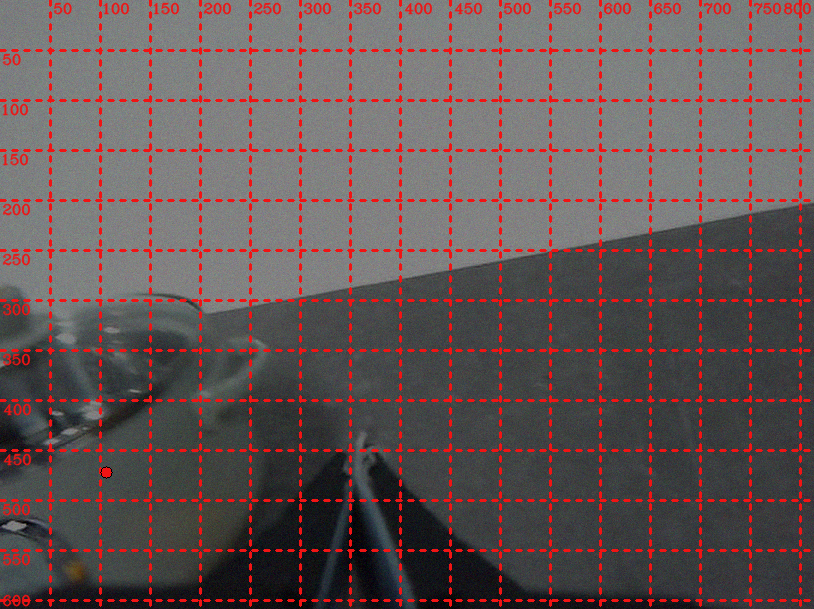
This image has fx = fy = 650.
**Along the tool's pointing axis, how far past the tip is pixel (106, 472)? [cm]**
17.1 cm

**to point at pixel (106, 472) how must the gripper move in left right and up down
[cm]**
left: 12.9 cm and down: 11.2 cm

